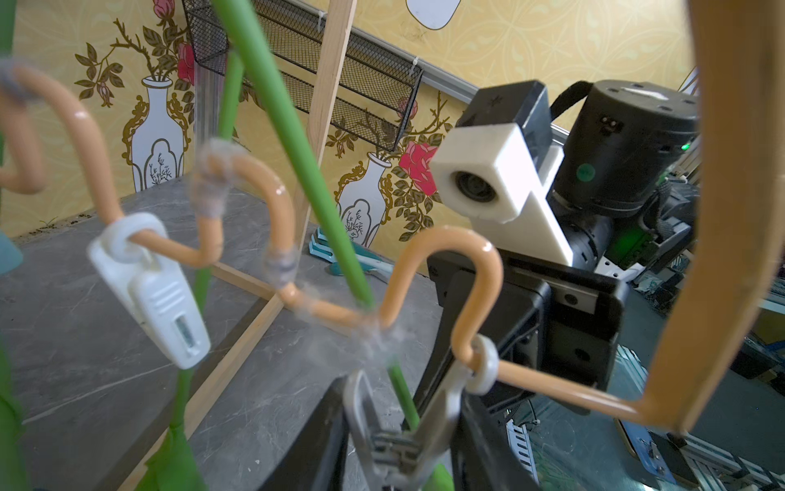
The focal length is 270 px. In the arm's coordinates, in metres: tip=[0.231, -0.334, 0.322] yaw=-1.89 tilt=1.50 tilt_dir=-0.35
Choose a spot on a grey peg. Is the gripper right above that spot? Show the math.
Grey peg: pixel (424, 429)
Spot straight below the gripper: (394, 392)
Offset right in the picture ≈ 0.007 m
Offset up in the picture ≈ -0.012 m
Picture right, in the arm's axes = (cos(yaw), sin(yaw)) = (cos(-1.89), sin(-1.89)) = (-0.314, -0.949)
Picture up, in the arm's axes = (-sin(yaw), cos(yaw)) = (0.949, -0.314)
Move = offset right × picture right + offset up × picture up = 0.007 × (-0.314, -0.949) + (-0.012) × (0.949, -0.314) = (-0.014, -0.003) m
New position = tip + move = (0.231, -0.334) + (-0.014, -0.003) = (0.217, -0.337) m
Distance to move = √((-0.014)² + (-0.003)²) = 0.014 m
Lined up (within 0.02 m)? 0.014 < 0.02, so yes
